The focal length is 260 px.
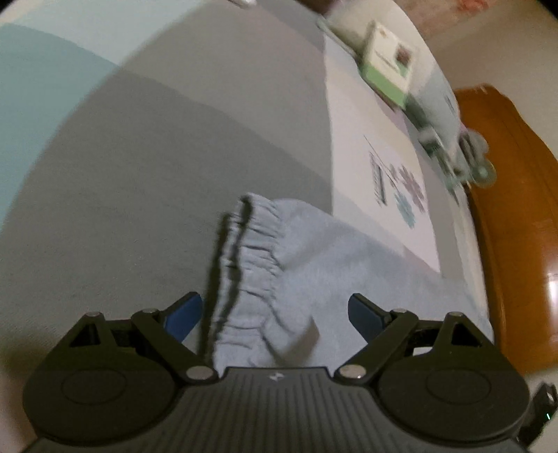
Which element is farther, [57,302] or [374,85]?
[374,85]

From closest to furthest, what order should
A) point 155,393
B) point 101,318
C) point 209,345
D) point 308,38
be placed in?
1. point 155,393
2. point 101,318
3. point 209,345
4. point 308,38

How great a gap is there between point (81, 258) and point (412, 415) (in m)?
0.156

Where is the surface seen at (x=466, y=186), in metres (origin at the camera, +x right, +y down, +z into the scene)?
(1.017, -0.259, 1.100)

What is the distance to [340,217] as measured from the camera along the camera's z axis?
0.861 ft

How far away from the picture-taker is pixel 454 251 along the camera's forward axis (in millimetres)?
590

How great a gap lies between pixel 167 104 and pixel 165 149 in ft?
0.147

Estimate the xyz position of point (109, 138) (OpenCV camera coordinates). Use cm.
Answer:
(-11.0, -6.4, 13.8)

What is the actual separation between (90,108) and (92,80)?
3.2cm

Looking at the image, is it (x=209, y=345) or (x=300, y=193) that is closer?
(x=209, y=345)

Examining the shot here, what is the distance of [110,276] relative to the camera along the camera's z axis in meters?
0.120

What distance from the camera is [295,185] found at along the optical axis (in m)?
0.234

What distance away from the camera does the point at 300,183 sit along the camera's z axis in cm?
24.0

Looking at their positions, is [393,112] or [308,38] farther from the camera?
[393,112]

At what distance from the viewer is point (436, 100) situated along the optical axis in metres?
0.670

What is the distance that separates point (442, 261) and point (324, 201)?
15.76 inches

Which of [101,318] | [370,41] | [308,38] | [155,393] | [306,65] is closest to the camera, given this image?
[155,393]

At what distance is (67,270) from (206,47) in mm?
257

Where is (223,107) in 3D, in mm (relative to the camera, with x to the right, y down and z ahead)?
(-47, -115, 210)

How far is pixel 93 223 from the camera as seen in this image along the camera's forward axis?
12.1 centimetres

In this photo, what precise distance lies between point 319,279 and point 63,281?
180mm

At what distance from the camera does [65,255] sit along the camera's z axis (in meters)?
0.105

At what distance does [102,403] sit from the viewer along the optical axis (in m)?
0.041
